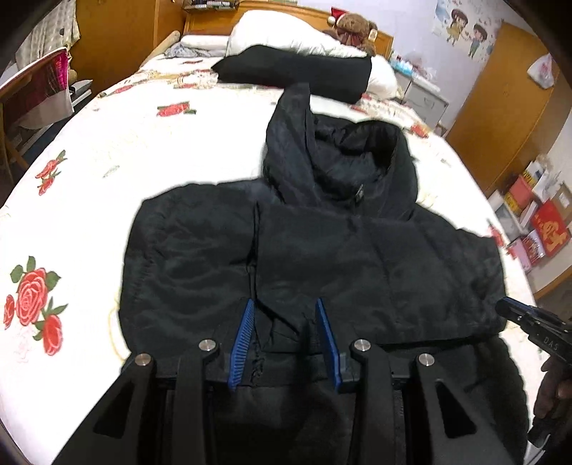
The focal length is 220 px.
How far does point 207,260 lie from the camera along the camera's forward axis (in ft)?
0.51

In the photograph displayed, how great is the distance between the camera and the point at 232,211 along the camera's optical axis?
0.18m

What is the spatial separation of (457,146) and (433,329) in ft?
7.57

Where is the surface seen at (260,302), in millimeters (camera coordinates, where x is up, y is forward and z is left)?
(-39, 146, 15)

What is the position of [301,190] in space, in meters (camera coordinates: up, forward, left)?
(0.063, 0.250, -0.023)

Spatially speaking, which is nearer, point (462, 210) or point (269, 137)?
point (269, 137)

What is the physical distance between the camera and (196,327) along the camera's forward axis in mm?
132

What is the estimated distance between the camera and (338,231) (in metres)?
0.19

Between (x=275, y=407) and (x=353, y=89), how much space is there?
85.3 cm

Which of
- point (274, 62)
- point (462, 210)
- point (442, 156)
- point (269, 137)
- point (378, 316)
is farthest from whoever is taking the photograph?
point (442, 156)

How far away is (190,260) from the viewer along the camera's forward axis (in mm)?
152

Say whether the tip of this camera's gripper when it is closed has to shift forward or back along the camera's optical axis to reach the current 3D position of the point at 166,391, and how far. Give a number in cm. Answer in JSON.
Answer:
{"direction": "back", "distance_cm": 7.1}

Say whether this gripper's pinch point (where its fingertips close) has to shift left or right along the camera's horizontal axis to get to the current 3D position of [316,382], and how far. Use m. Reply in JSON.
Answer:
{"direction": "right", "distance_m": 0.024}

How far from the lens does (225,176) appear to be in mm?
301

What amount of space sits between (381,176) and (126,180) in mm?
393

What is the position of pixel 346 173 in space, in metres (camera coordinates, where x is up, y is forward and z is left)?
(0.108, 0.308, -0.096)

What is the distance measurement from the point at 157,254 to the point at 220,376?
122mm

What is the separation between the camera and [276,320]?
0.470 feet

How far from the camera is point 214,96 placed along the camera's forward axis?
19.04 inches

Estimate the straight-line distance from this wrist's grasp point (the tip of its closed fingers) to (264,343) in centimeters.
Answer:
3.3

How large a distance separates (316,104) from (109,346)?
2.348ft

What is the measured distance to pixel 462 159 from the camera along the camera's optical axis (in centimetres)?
143.5

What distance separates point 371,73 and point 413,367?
3.831ft

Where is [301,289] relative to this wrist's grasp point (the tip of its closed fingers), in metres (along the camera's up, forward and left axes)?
(0.003, 0.026, -0.014)

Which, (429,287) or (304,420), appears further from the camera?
(429,287)

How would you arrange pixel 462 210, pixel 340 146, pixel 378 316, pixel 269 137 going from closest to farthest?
1. pixel 378 316
2. pixel 269 137
3. pixel 340 146
4. pixel 462 210
